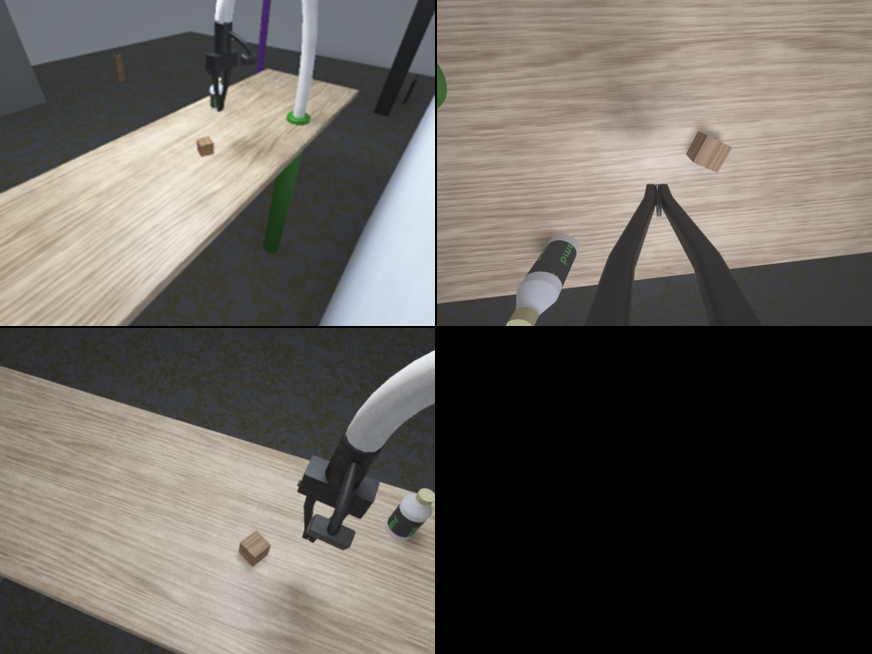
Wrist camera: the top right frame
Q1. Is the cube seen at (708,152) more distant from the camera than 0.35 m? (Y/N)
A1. N

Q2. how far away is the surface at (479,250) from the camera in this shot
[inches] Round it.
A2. 12 in

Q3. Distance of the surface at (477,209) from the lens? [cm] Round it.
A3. 29 cm

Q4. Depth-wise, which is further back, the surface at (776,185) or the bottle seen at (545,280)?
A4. The surface at (776,185)

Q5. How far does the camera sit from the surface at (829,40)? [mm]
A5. 242 mm

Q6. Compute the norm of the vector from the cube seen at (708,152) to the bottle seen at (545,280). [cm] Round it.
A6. 29 cm

